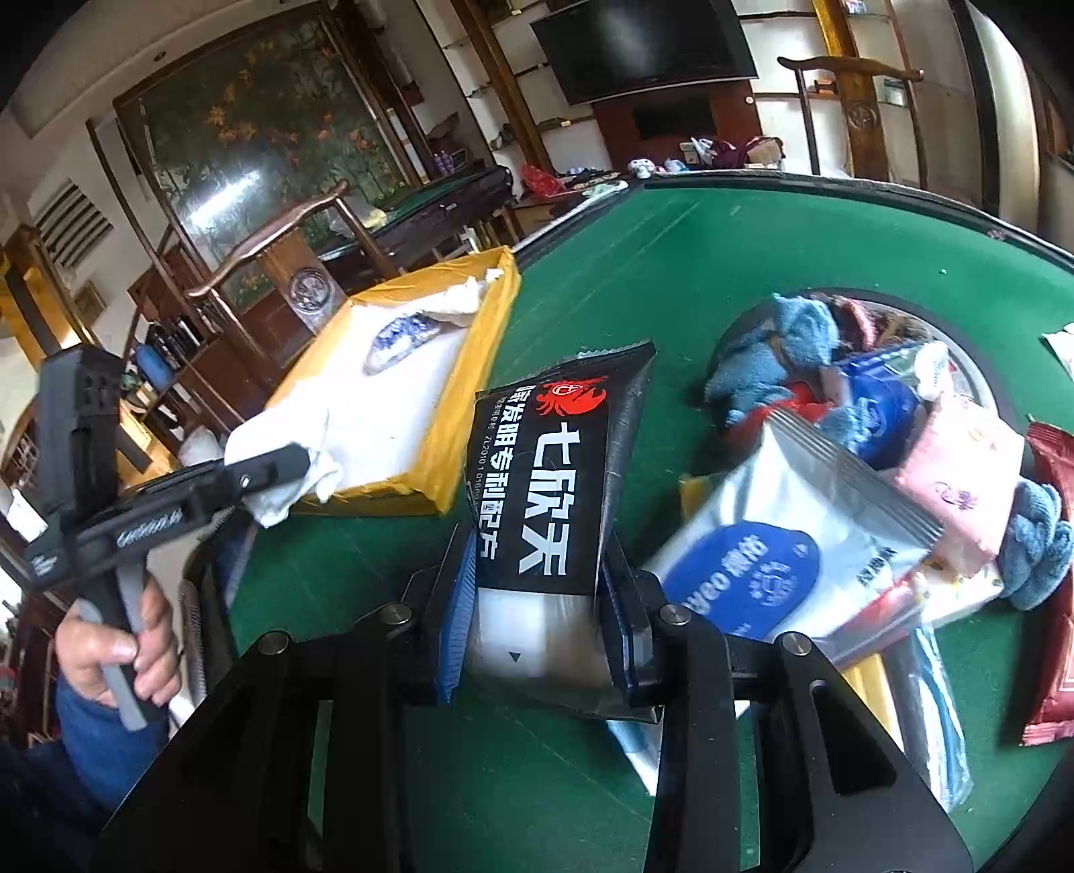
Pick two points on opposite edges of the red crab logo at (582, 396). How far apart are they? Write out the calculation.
True size ≈ 2.0 cm
Endpoints: (538, 401), (606, 394)
Size in the image = √((606 - 538)² + (401 - 394)²) = 68 px
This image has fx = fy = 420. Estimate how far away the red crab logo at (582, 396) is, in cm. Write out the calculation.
Depth = focal length · true size / size in the image = 420 · 2.0 / 68 = 12.4 cm
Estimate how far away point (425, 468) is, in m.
0.231
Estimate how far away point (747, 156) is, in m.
1.588
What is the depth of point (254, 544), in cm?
29.9
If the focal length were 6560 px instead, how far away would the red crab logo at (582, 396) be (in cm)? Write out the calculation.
Depth = focal length · true size / size in the image = 6560 · 2.0 / 68 = 192.9 cm
